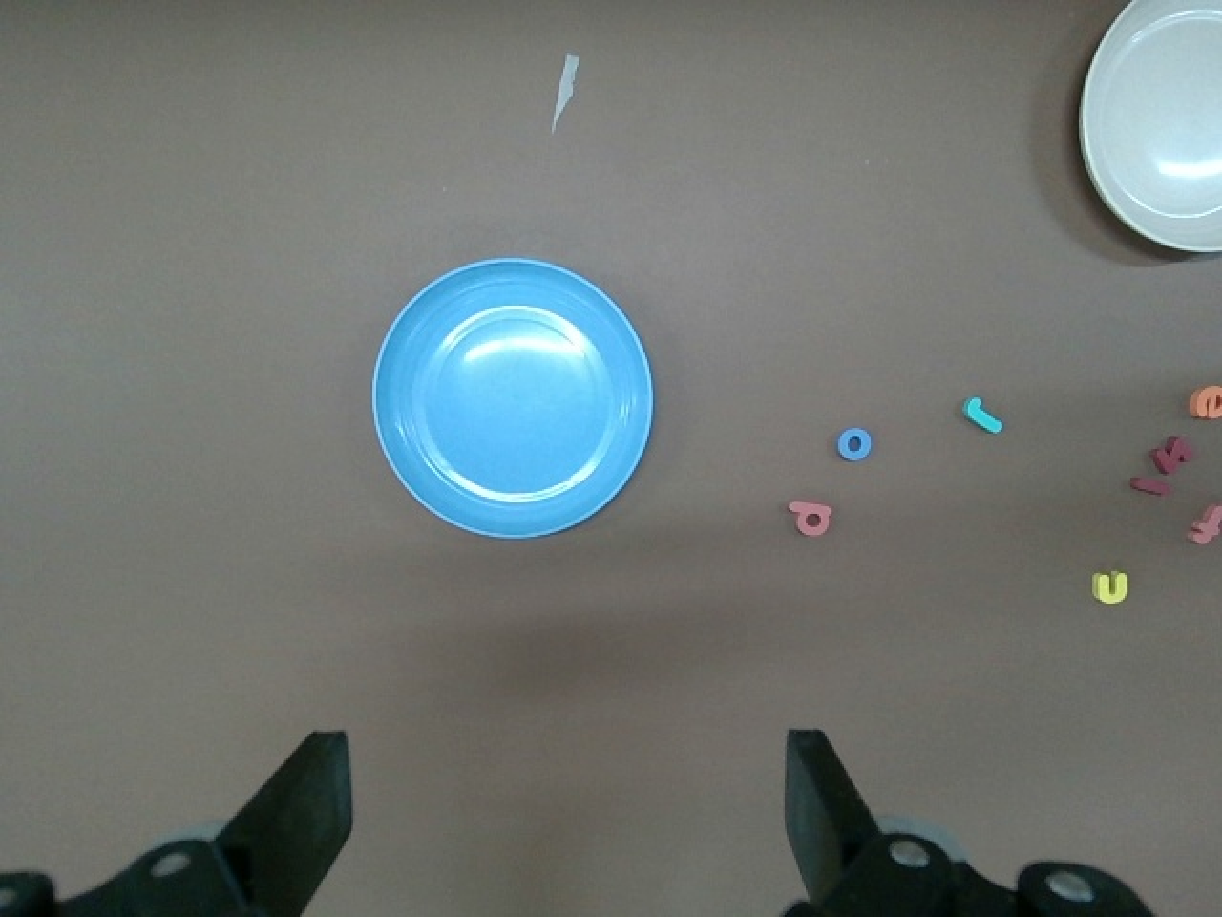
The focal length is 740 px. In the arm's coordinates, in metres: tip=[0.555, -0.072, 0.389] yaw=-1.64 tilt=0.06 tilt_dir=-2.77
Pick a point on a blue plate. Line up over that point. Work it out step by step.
Blue plate: pixel (510, 373)
Going straight down, the gripper lands at: (589, 476)
Offset right in the picture ≈ -0.055 m
Offset up in the picture ≈ 0.076 m
Picture right, in the arm's axes = (cos(yaw), sin(yaw)) = (cos(-1.64), sin(-1.64)) = (-0.069, -0.998)
Picture up, in the arm's axes = (-sin(yaw), cos(yaw)) = (0.998, -0.069)
Move = offset right × picture right + offset up × picture up = -0.055 × (-0.069, -0.998) + 0.076 × (0.998, -0.069) = (0.080, 0.050) m
Goal = tip + move = (0.555, -0.072) + (0.080, 0.050) = (0.635, -0.022) m
Length of the move = √(0.080² + 0.050²) = 0.094 m
Lined up already (within 0.02 m)? 0.094 ≥ 0.02, so no
